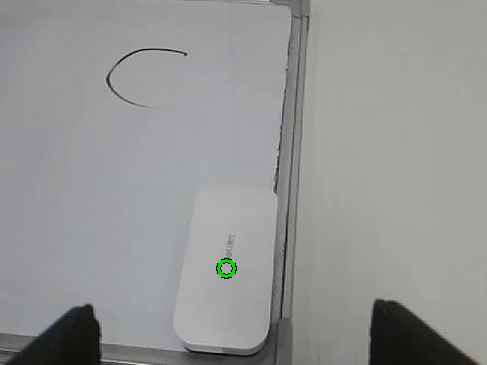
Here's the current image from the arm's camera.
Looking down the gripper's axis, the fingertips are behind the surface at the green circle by 21.1 cm.
